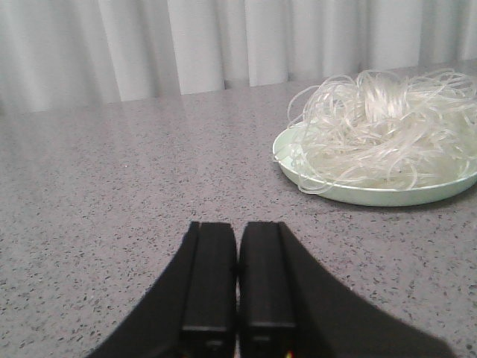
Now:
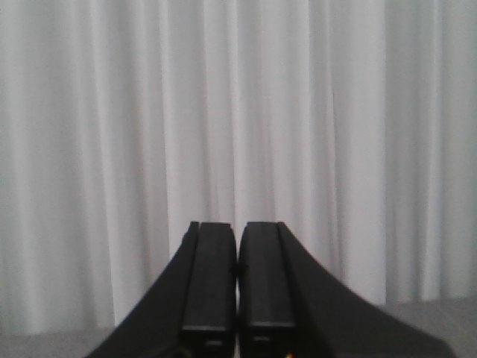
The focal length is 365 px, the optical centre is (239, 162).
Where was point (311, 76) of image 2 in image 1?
out of view
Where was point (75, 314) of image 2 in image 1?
[78, 91]
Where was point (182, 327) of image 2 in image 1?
on the gripper
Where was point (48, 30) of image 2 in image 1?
out of view
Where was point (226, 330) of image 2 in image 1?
on the gripper
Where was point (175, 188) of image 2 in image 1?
out of view
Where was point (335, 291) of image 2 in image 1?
on the gripper
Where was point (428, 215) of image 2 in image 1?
out of view
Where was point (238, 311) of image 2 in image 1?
on the gripper
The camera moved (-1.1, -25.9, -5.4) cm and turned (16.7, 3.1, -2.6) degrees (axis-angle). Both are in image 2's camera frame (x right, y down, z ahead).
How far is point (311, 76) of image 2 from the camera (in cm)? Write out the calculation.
In image 1: out of view, so can't triangulate
Depth ≈ 70.1 cm
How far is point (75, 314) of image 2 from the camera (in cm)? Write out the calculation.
In image 1: (78, 91)
Lens distortion: small
Corrected for the turn = (78, 91) rotated by (-16.7, -3.1, 2.6) degrees = (58, 190)
Disparity in y = 190 - 314 = -124 px
Pixels from centre = 190 - 162 = 28 px
Depth = (focal length * move down - pixels from centre * move ahead) / disparity = (365 * (-25.9) - 28 * (-5.4)) / (-124) = (-9453.5 - (-151.2)) / (-124) = -9302.3 / (-124) = 75.0 cm
